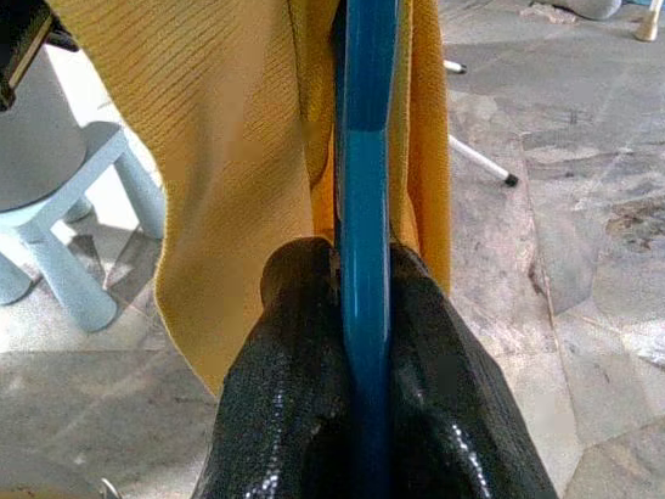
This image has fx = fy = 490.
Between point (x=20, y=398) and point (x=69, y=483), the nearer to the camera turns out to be point (x=69, y=483).
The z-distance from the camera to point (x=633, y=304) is 36.7in.
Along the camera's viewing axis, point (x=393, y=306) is 2.7in out.
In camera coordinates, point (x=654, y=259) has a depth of 39.3in.
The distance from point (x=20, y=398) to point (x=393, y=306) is 41.3in.
